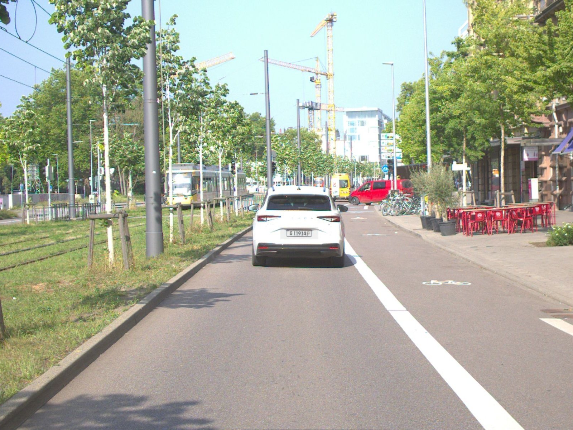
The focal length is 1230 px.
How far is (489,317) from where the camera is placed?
1493cm

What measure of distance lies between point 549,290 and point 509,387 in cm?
935

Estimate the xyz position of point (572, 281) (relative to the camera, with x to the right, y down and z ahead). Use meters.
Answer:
(4.49, 1.03, 19.25)

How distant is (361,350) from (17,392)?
4105 millimetres

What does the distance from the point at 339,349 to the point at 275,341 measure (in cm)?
83

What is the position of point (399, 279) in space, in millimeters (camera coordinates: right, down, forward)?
(1903, 1085, 20683)

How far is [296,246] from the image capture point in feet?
75.5

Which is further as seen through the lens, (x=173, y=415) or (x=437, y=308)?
(x=437, y=308)

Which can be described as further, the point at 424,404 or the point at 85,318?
the point at 85,318

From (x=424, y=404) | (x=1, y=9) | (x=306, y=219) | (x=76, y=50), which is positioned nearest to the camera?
(x=424, y=404)

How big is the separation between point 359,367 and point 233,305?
18.0 ft

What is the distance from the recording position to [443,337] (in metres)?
12.9

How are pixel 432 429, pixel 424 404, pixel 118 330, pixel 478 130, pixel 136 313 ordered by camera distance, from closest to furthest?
1. pixel 432 429
2. pixel 424 404
3. pixel 118 330
4. pixel 136 313
5. pixel 478 130

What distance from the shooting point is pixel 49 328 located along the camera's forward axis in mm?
12467

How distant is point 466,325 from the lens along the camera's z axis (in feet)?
46.1

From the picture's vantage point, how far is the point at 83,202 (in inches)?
2958

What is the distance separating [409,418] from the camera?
8189 millimetres

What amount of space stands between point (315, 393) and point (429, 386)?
991 mm

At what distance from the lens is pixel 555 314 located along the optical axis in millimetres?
15389

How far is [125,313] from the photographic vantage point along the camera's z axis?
13641 mm

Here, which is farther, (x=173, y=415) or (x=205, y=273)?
(x=205, y=273)

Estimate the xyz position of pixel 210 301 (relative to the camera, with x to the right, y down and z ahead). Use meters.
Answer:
(-1.03, 1.15, 16.47)

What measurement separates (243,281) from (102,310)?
17.6 ft
